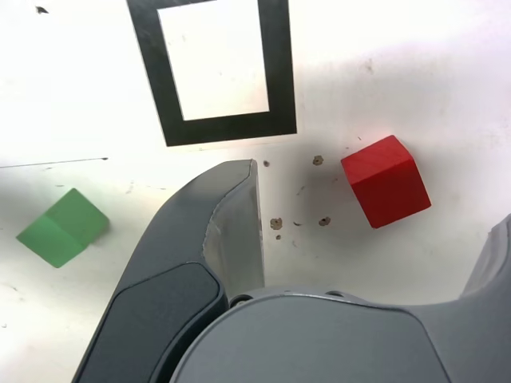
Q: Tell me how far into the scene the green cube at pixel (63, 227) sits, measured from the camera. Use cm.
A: 23.2cm
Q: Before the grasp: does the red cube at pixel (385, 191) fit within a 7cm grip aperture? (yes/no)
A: yes
